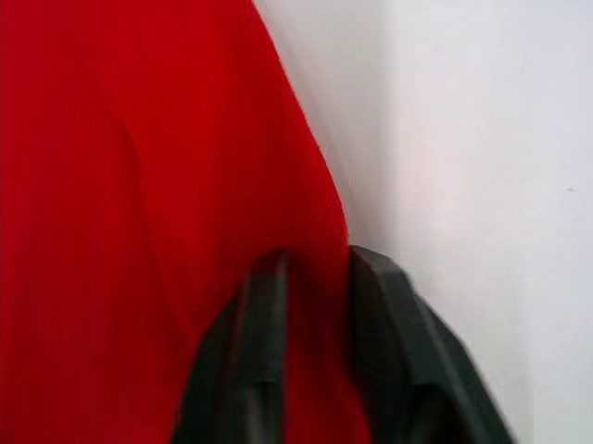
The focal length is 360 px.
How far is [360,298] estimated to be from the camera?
0.251 ft

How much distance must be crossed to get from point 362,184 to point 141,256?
0.209ft

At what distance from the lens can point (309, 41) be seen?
97 mm

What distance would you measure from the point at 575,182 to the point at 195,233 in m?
0.099

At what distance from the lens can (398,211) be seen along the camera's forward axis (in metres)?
0.095

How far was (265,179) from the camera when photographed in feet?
0.305

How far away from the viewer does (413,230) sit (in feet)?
0.310

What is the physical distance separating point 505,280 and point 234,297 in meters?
0.068

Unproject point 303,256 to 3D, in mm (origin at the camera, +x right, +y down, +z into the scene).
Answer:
(2, 9, 87)

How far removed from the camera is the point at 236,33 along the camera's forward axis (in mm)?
93

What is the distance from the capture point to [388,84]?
0.095 meters

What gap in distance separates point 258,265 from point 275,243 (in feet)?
0.037

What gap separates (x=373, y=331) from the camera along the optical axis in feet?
0.232

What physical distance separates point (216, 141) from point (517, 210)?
0.080 meters

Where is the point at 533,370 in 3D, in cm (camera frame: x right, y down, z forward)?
(6.0, 3.8, 9.0)

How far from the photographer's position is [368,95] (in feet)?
0.314

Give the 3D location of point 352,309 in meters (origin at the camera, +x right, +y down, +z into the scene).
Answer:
(0.013, 0.020, 0.081)

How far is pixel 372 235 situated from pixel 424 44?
52 millimetres
